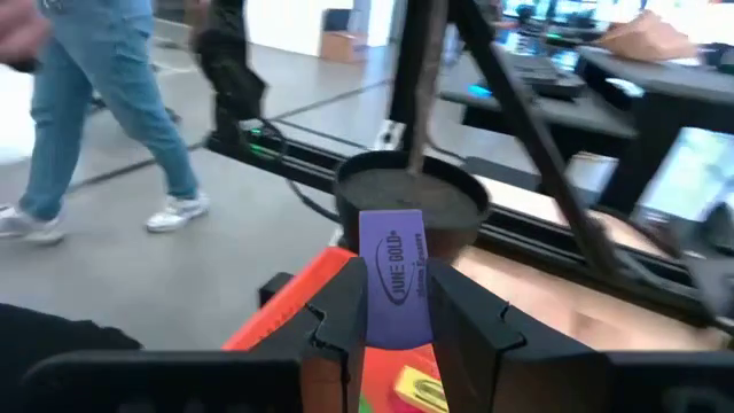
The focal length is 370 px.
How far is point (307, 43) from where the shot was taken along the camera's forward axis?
3.97m

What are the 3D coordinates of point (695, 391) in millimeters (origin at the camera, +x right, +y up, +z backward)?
(33, -18, -36)

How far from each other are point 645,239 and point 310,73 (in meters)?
3.47

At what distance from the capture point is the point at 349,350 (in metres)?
0.06

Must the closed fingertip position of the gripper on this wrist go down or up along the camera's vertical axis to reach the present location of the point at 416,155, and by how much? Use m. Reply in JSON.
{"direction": "up", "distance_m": 0.062}

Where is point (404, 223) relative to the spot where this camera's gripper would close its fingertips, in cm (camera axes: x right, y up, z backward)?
(0.1, 1.4, -0.1)

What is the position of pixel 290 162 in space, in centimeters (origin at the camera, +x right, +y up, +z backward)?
(-9.2, 5.8, -46.8)

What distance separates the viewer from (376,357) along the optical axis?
241 mm

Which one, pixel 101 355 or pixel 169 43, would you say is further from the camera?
pixel 169 43

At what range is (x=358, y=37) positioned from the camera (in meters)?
4.02

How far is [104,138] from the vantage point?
2.07m

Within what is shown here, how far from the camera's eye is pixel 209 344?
106.1 centimetres

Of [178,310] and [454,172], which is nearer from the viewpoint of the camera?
[454,172]

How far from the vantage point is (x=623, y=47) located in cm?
90.3

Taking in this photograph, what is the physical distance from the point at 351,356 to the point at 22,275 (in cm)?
156.4

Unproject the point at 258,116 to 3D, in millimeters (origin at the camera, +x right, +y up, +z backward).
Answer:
(-130, 114, -460)

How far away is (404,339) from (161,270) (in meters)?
1.39

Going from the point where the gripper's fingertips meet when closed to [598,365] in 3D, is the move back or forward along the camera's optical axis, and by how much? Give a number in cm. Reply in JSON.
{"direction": "back", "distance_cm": 6.9}

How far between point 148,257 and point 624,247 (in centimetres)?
140.1

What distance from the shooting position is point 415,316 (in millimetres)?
96

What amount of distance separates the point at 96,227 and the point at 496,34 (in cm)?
159.3

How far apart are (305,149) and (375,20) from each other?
4209mm

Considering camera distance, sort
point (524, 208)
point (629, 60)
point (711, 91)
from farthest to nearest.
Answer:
point (629, 60), point (711, 91), point (524, 208)

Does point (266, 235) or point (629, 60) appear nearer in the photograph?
point (629, 60)

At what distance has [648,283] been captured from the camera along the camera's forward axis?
33.8 cm

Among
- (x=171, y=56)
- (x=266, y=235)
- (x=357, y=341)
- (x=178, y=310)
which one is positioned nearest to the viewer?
(x=357, y=341)

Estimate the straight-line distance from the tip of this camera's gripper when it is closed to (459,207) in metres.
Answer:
0.19
